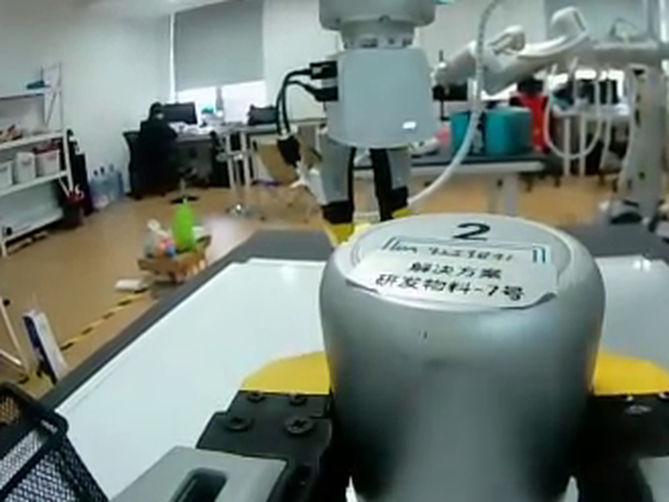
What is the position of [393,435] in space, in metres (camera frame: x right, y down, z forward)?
(0.008, 0.033, 0.073)

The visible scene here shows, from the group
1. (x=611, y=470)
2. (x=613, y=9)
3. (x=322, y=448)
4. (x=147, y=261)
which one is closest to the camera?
(x=611, y=470)

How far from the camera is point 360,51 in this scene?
30.3cm

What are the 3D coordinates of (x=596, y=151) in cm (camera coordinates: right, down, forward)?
(275.2, -101.5, 385.6)

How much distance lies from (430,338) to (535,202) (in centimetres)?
368.9

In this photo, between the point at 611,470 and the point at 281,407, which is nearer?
the point at 611,470

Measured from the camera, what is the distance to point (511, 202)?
1.41 m

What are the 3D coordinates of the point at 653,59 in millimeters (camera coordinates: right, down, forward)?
(1348, -810, 1342)

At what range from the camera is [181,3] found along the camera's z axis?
4828 mm

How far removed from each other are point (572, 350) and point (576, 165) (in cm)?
484.6

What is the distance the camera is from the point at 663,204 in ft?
5.84

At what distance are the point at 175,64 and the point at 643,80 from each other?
5.48 m

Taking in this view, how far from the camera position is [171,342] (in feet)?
1.41

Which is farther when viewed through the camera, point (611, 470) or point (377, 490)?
point (377, 490)

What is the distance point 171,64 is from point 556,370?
20.878 feet

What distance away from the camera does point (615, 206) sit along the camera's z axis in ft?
6.22

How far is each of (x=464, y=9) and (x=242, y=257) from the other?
464.6cm

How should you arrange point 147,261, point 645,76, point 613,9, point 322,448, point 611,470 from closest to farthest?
point 611,470 < point 322,448 < point 645,76 < point 147,261 < point 613,9

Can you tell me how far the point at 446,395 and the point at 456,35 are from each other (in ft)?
16.43

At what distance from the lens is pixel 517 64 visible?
1305 millimetres

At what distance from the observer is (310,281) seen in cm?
54.9

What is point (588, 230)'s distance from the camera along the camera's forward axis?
22.83 inches

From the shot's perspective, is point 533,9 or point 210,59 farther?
point 210,59
